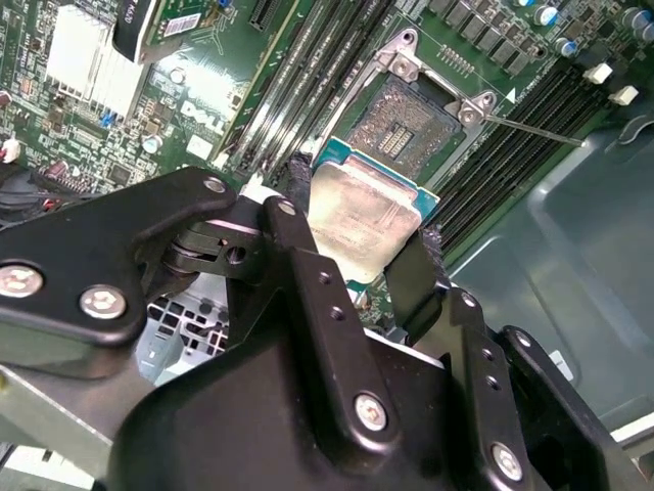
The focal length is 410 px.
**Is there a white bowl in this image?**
No

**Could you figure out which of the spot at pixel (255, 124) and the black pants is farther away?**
Black pants not found

